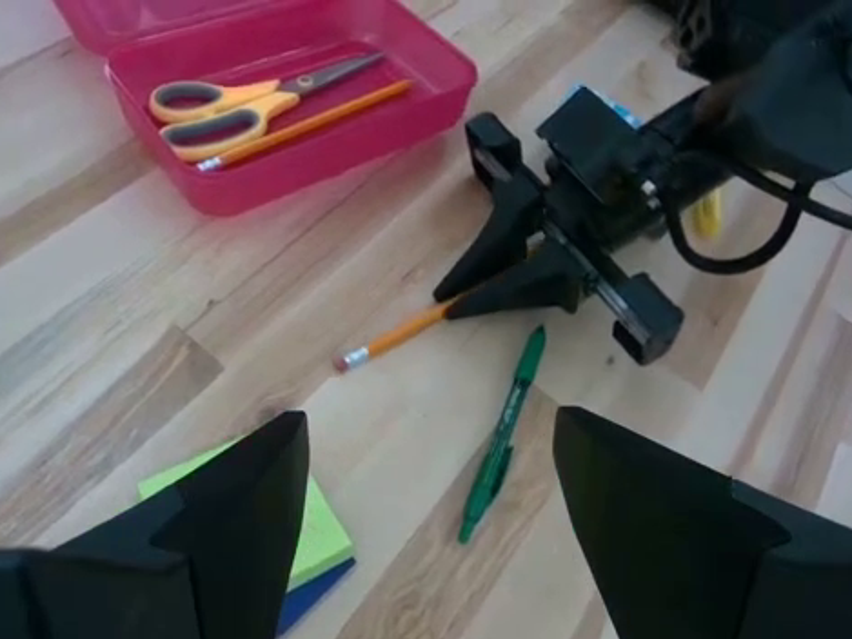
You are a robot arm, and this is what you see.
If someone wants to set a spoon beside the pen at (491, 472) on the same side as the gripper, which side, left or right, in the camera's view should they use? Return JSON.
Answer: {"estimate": "left"}
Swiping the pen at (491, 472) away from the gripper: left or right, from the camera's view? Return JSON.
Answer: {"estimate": "right"}
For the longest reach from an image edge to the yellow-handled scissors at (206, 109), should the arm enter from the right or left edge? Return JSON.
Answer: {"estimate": "right"}
